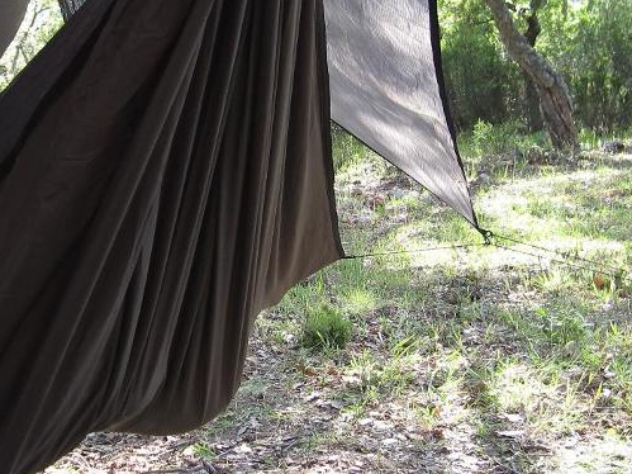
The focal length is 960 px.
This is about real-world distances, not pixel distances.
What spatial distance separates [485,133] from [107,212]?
26.9ft

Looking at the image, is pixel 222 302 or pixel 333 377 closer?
pixel 222 302

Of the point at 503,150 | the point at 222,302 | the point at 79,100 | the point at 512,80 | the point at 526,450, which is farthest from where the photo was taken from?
the point at 512,80

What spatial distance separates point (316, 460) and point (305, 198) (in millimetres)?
773

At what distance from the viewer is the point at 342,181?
7.09 meters

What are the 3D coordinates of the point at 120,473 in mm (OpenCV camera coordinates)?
(-509, 610, 2520)

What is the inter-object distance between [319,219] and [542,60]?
611cm

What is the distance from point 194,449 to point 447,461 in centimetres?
67

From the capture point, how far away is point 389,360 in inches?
130

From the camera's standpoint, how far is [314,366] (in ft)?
10.7

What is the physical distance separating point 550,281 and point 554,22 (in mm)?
7961

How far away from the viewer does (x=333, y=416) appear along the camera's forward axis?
2.91m

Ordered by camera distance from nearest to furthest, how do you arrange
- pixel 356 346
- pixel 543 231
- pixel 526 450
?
pixel 526 450 < pixel 356 346 < pixel 543 231

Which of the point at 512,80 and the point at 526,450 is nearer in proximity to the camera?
the point at 526,450

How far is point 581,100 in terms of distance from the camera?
1132 centimetres

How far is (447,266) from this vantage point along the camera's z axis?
434 centimetres

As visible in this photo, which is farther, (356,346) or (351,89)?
(356,346)

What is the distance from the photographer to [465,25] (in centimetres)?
1165

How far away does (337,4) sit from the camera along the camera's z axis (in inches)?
103

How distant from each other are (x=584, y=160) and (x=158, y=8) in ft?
20.9

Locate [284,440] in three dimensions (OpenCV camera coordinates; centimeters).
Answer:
(-9, 56, 274)

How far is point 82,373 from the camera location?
5.69 feet

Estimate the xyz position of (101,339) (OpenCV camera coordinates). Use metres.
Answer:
(-0.39, 0.18, 1.73)
